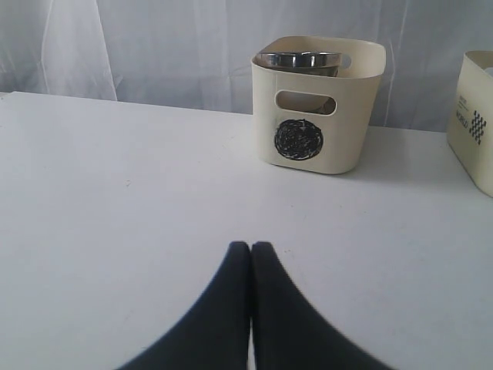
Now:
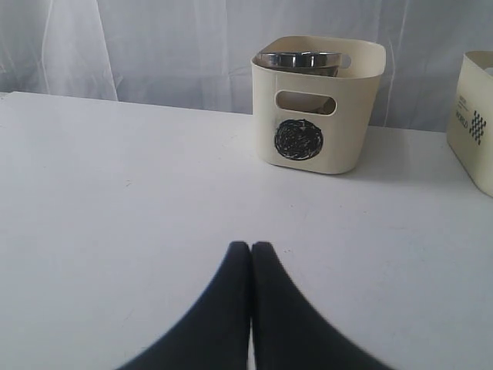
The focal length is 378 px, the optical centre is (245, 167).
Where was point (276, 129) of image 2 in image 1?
[276, 129]
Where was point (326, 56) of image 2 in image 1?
[327, 56]
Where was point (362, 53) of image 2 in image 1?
[362, 53]
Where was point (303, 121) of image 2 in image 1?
[303, 121]
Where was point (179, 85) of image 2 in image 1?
[179, 85]
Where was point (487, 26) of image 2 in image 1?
[488, 26]
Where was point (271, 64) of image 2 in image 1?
[271, 64]
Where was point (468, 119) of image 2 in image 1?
[468, 119]
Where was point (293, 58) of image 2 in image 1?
[293, 58]
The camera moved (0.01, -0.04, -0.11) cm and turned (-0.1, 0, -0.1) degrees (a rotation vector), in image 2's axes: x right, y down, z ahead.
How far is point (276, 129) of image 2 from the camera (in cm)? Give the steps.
In image 1: (276, 129)
Lens distortion: small
Corrected for the turn = (276, 129) rotated by (0.1, 0, 0.1) degrees = (276, 128)
Shift in y = 128 - 129 = -1 px, too small to triangulate
Depth ≈ 58.5 cm
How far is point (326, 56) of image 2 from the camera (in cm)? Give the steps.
In image 1: (327, 56)
Lens distortion: small
Corrected for the turn = (327, 56) rotated by (0.1, 0, 0.1) degrees = (327, 55)
Shift in x = 327 - 326 = 1 px, too small to triangulate
Depth ≈ 68.6 cm
